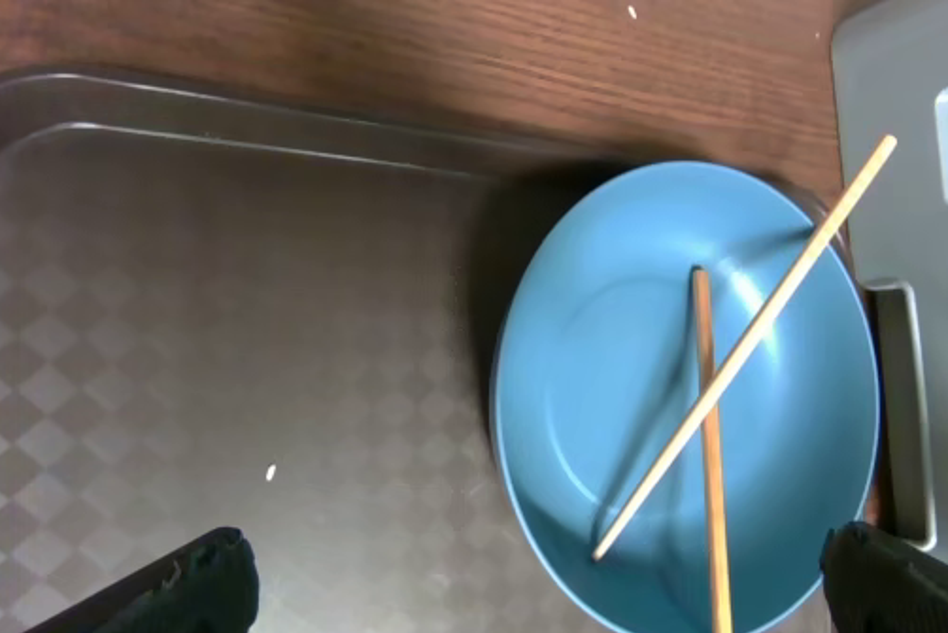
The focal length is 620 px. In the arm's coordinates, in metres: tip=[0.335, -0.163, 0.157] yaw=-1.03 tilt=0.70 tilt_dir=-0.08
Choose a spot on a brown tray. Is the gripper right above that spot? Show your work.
Brown tray: at (225, 265)
Spot straight below the gripper: (349, 460)
Error right in the image: about -0.048 m
Error up in the image: about 0.073 m
Image right, in the arm's axes = (cos(yaw), sin(yaw)) = (cos(-1.03), sin(-1.03)) = (0.515, -0.857)
Image up, in the arm's axes = (-sin(yaw), cos(yaw)) = (0.857, 0.515)
Move = error right * image right + error up * image up = -0.048 * (0.515, -0.857) + 0.073 * (0.857, 0.515) = (0.038, 0.079) m
Target = tip + move = (0.335, -0.163) + (0.038, 0.079) = (0.373, -0.084) m
Length of the move = sqrt(0.038^2 + 0.079^2) = 0.088 m
Lined up (within 0.02 m)? 0.088 >= 0.02, so no
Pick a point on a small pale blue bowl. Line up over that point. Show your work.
Small pale blue bowl: at (595, 375)
Spot straight below the gripper: (349, 460)
Error right in the image: about 0.109 m
Error up in the image: about 0.036 m
Image right, in the arm's axes = (cos(yaw), sin(yaw)) = (cos(-1.03), sin(-1.03)) = (0.515, -0.857)
Image up, in the arm's axes = (-sin(yaw), cos(yaw)) = (0.857, 0.515)
Move = error right * image right + error up * image up = 0.109 * (0.515, -0.857) + 0.036 * (0.857, 0.515) = (0.087, -0.075) m
Target = tip + move = (0.335, -0.163) + (0.087, -0.075) = (0.422, -0.238) m
Length of the move = sqrt(0.087^2 + (-0.075)^2) = 0.115 m
Lined up to begin with (within 0.02 m)? 0.115 >= 0.02, so no
